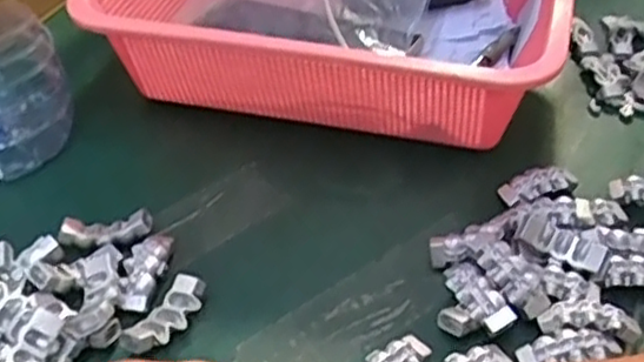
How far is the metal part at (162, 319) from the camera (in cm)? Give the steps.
Edges: (202, 280), (130, 355)
True span ≈ 5.1 cm
Span in pixels = √((202 − 130)² + (355 − 280)²) = 104 px
Focal length ≈ 780 px
Depth = focal length × true span ÷ span in pixels = 780 × 5.1 ÷ 104 = 38.2 cm
